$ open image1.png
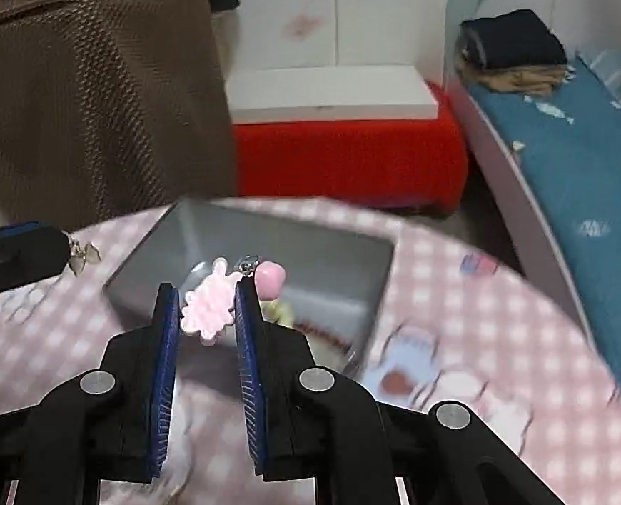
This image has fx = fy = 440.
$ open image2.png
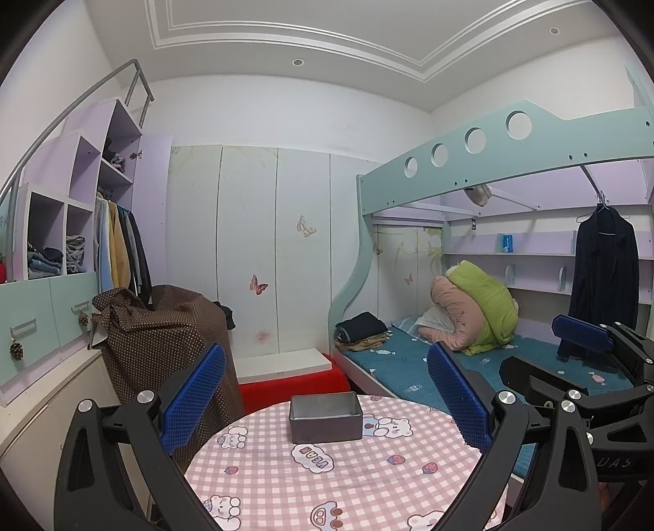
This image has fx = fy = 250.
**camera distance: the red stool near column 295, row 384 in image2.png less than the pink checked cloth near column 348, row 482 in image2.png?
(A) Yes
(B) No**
B

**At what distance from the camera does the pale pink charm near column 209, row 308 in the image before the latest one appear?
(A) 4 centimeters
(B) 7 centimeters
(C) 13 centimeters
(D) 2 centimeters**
C

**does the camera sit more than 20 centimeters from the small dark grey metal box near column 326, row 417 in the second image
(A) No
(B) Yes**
B

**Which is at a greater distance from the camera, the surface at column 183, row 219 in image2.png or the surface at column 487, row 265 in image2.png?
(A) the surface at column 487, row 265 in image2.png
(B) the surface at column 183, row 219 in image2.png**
A

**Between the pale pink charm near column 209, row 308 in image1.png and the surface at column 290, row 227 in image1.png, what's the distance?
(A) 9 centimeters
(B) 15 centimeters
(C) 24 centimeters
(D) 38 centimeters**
B

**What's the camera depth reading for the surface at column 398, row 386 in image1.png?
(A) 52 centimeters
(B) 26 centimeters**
B

